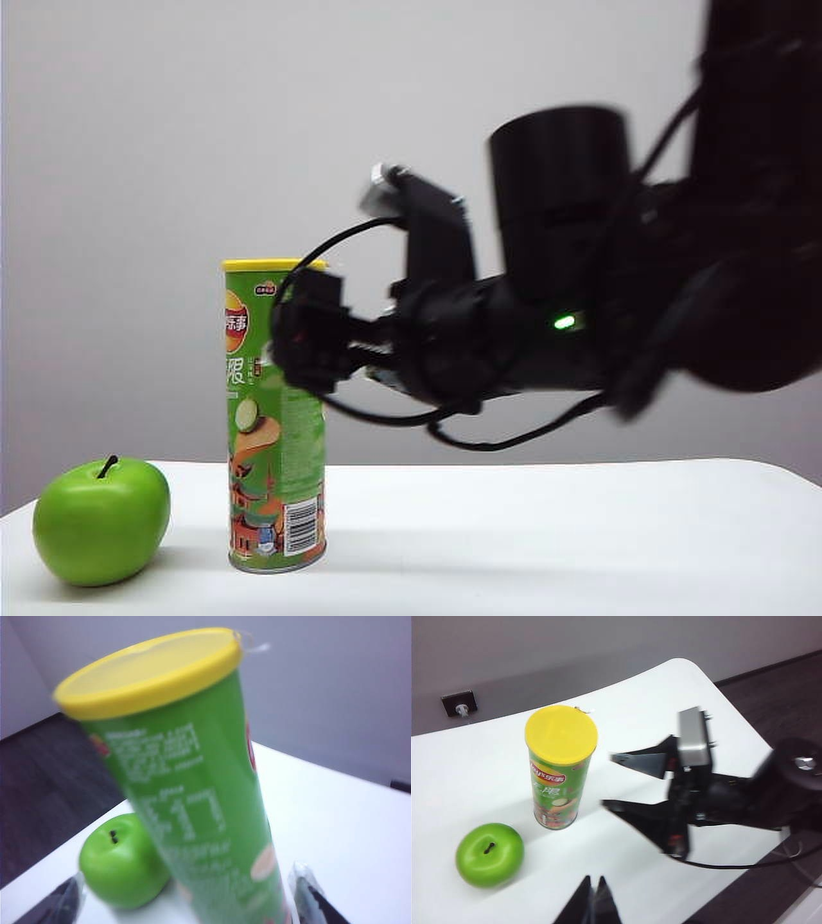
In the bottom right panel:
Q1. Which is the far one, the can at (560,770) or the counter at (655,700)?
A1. the counter

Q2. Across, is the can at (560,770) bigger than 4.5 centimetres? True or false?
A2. true

